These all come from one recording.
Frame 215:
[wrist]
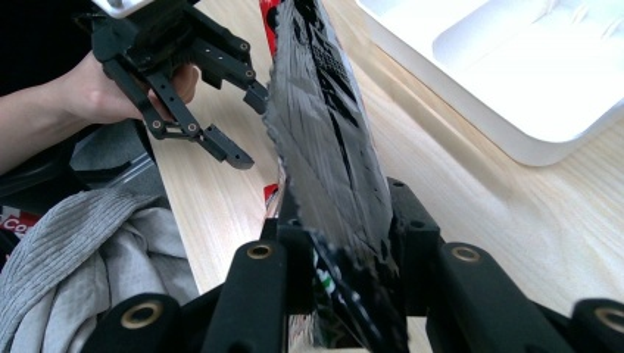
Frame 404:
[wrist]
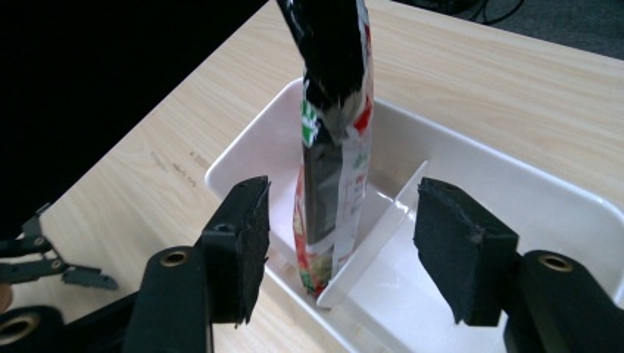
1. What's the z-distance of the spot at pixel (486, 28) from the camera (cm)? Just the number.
34.6
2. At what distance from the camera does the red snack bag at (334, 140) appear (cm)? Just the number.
12.8
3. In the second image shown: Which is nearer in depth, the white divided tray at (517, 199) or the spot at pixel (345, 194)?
spot at pixel (345, 194)
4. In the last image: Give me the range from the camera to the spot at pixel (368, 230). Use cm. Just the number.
27.8
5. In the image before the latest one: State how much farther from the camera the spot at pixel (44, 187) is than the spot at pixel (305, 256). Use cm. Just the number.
32.2
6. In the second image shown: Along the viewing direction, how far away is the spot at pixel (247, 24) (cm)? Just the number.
47.2
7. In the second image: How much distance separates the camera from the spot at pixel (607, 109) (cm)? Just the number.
27.1
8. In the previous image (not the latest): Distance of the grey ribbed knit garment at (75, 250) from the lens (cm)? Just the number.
29.6
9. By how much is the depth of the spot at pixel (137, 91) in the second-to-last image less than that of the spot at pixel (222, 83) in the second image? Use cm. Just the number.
21.3
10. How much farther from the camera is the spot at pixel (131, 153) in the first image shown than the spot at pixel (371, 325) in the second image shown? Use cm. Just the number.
108.2
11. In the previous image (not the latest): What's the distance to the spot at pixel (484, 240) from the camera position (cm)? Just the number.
22.1
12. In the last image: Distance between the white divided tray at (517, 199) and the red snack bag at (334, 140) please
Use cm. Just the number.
14.4
